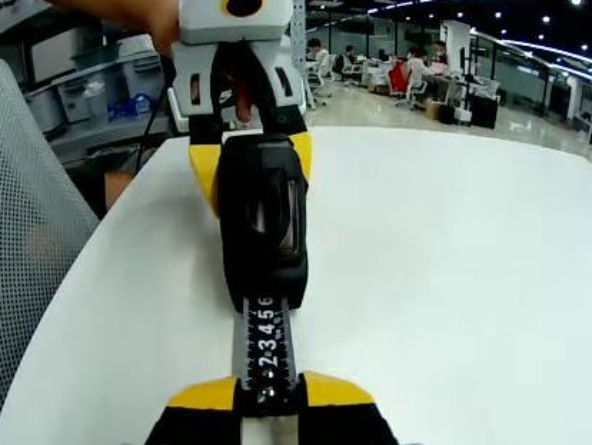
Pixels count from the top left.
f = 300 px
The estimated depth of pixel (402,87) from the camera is four hundred forty-seven centimetres.
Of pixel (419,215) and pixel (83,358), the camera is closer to pixel (83,358).
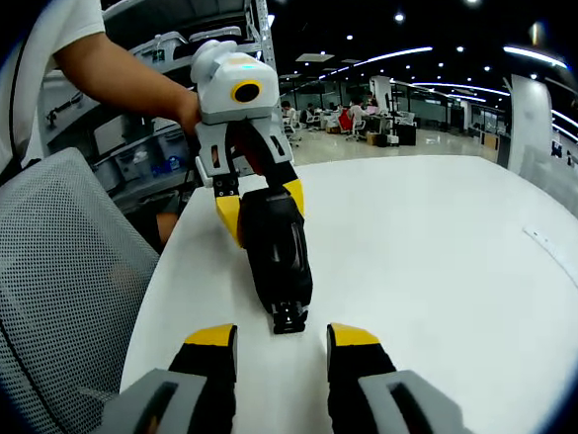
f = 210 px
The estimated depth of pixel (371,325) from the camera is fourteen centimetres.
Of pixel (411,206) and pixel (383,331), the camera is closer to pixel (383,331).
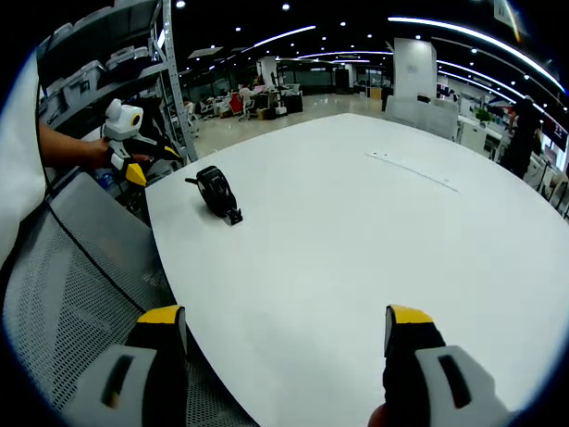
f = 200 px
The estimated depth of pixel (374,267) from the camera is twenty-four centimetres.
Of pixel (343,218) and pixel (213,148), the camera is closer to pixel (343,218).
